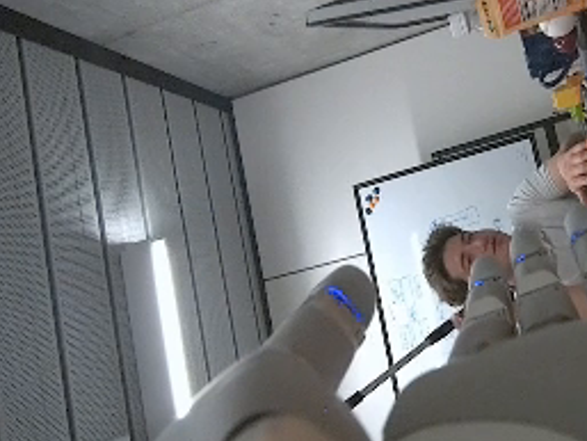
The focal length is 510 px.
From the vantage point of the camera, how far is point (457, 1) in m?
0.755

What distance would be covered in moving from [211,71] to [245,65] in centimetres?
14.9

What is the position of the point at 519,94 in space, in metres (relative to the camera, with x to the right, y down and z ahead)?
(1.008, -0.523, 2.088)

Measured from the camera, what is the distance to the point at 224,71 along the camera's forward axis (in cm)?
243.6

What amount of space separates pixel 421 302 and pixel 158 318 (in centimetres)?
91.2

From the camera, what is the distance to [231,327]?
2.331 m

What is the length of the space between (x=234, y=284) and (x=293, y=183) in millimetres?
511

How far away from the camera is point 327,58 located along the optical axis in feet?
7.990

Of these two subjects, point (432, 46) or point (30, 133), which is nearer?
point (30, 133)

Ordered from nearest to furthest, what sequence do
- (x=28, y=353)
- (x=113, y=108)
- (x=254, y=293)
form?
(x=28, y=353), (x=113, y=108), (x=254, y=293)

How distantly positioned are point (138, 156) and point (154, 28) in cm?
43.5

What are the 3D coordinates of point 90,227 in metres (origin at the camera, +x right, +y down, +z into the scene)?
(-0.610, 0.014, 1.889)

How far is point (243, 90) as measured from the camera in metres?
2.672

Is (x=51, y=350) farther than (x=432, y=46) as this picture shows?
No

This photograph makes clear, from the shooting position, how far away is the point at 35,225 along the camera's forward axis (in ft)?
5.693

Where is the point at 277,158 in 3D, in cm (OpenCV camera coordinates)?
(-5.2, -28.3, 260.6)

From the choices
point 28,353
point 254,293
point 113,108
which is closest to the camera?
point 28,353

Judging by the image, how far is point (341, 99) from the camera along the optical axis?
2.482 m

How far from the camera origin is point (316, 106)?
253.7cm

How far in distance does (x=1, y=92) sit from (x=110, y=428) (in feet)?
3.147

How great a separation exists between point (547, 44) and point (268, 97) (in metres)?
1.836

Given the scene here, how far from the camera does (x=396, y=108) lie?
2.352 metres

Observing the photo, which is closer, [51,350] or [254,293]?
[51,350]
